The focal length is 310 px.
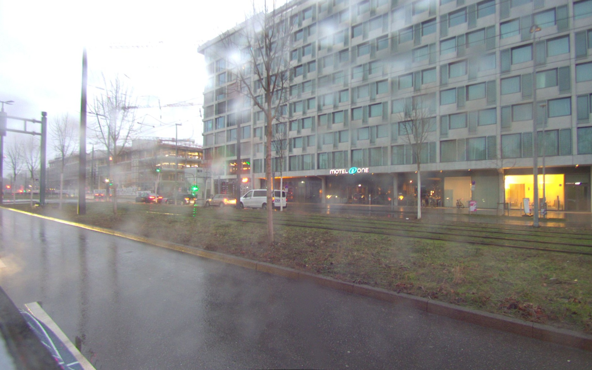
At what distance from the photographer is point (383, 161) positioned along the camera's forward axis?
129ft

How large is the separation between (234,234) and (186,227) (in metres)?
3.34

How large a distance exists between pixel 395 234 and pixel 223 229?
19.0 ft

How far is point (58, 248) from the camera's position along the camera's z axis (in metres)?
8.12

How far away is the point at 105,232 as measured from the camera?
10.7m

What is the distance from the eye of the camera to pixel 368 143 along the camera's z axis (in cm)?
4059

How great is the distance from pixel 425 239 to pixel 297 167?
4068 cm

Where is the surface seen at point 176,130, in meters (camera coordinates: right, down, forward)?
(-12.51, -5.64, 33.45)

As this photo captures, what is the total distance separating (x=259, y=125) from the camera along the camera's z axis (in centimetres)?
5477

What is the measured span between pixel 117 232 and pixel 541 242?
41.1 feet

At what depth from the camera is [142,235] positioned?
9234 millimetres

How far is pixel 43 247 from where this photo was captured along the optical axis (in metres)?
8.23

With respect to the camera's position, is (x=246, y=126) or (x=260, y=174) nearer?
(x=260, y=174)

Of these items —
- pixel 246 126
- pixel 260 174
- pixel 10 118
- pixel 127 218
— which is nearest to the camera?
pixel 127 218

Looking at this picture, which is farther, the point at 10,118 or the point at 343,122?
the point at 343,122

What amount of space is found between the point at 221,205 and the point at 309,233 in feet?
75.4

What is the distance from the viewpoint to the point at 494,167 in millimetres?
31183

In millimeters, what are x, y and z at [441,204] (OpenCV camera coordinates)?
(17425, 2282, 35614)

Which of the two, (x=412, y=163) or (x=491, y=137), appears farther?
(x=412, y=163)

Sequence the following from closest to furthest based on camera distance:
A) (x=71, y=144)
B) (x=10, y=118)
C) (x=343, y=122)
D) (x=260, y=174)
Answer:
(x=71, y=144), (x=10, y=118), (x=343, y=122), (x=260, y=174)

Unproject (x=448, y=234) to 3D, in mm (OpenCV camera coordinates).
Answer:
(4766, 1490, 9333)

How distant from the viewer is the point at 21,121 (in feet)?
75.6

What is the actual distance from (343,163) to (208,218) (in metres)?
30.4
